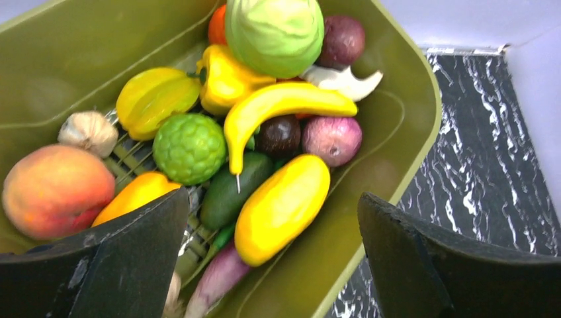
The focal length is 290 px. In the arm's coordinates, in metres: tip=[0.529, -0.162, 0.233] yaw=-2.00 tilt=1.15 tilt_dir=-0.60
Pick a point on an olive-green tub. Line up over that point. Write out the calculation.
Olive-green tub: at (79, 44)
Going straight down, the gripper lands at: (220, 214)
Error right in the image ~ -0.127 m
Error up in the image ~ 0.123 m
Image right, in the arm's axes = (cos(yaw), sin(yaw)) = (cos(-2.00), sin(-2.00)) = (-0.416, -0.909)
Image up, in the arm's axes = (-sin(yaw), cos(yaw)) = (0.909, -0.416)
Move = error right * image right + error up * image up = -0.127 * (-0.416, -0.909) + 0.123 * (0.909, -0.416) = (0.165, 0.064) m
New position = tip + move = (0.529, -0.162) + (0.165, 0.064) = (0.694, -0.098) m
Length of the move = sqrt(0.165**2 + 0.064**2) = 0.177 m
Lined up to begin with (within 0.02 m)? 0.177 >= 0.02, so no
